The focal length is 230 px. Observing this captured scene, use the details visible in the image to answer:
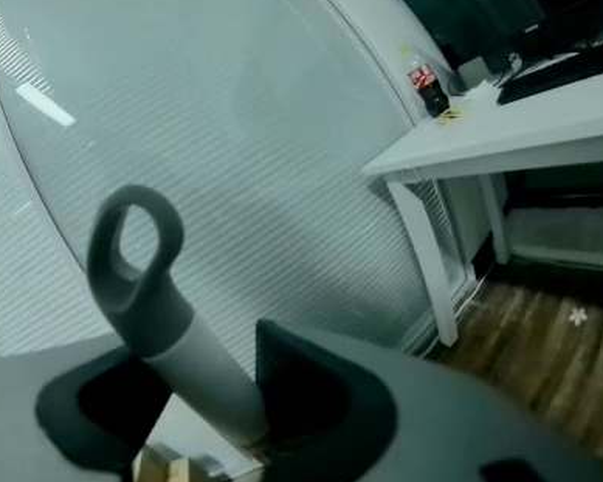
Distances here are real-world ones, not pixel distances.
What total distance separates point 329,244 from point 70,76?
88.5cm

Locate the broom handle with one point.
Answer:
(174, 335)

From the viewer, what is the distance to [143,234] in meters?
0.480

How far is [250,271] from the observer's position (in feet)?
2.024

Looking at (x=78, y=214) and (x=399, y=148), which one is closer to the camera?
(x=78, y=214)

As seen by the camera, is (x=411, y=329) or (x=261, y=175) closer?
(x=261, y=175)

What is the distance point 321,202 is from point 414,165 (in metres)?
0.263

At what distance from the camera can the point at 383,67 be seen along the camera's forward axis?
72.2 centimetres

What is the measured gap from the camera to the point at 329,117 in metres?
0.665

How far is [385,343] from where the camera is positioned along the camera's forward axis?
2.873 feet

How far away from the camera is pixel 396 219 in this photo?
814 millimetres

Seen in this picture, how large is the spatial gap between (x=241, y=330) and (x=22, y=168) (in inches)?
29.75

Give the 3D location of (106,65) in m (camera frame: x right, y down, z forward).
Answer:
(-0.478, -0.466, 0.362)

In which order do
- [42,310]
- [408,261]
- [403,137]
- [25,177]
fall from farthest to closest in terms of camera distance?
[408,261]
[403,137]
[42,310]
[25,177]

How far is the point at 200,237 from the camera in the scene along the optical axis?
1.793 ft

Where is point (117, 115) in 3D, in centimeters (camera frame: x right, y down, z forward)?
(-44.0, -31.5, 40.4)

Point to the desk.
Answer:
(538, 134)

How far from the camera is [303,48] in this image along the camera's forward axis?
1.985ft

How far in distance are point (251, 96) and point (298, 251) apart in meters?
0.450
